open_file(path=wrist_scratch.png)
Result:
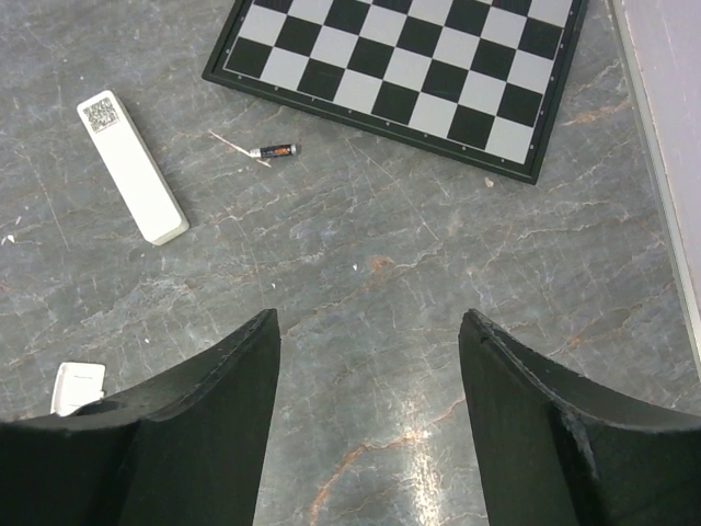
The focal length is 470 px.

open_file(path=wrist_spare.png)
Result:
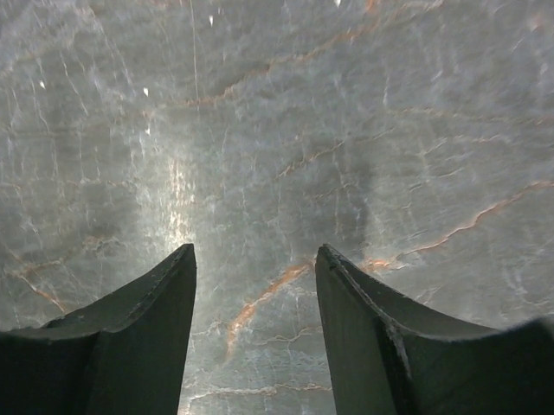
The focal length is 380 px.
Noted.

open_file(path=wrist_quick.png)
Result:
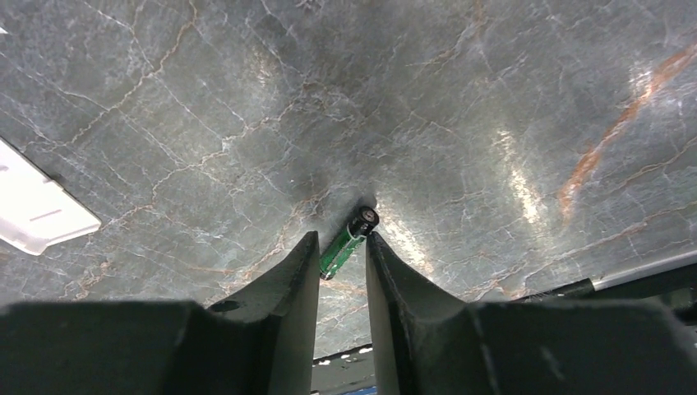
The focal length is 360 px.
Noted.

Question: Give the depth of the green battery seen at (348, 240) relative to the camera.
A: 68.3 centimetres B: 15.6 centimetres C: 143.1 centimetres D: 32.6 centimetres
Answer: B

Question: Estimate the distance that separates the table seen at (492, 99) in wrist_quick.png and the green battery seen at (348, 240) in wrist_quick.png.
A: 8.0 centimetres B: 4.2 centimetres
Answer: A

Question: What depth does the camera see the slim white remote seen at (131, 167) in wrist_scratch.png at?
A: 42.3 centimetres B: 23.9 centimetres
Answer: A

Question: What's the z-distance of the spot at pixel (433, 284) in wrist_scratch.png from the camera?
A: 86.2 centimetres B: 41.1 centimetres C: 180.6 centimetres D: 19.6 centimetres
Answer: B

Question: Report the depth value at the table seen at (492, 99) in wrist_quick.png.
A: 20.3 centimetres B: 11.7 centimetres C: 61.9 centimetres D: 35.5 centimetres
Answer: B

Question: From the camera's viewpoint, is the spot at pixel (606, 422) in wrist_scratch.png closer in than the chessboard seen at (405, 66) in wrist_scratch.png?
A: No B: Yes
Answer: B

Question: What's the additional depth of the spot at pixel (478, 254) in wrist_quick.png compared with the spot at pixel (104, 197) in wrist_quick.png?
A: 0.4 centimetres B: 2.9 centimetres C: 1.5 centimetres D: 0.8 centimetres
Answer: B

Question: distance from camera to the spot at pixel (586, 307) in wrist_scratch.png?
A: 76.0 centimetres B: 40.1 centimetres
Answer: B

